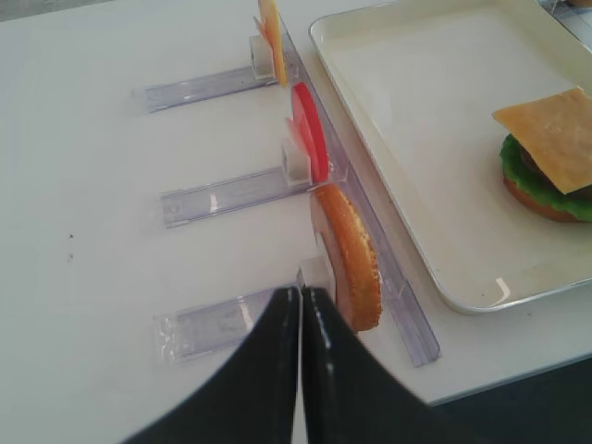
> So how far away from us is point (68, 270) in this picture in inches? Answer in a sentence.
From the lens, point (68, 270) is about 14.5 inches away.
> farther from camera: point (370, 72) or the bun seen at (350, 255)? Answer in a sentence.
In this photo, of point (370, 72) and the bun seen at (350, 255), the more distant one is point (370, 72).
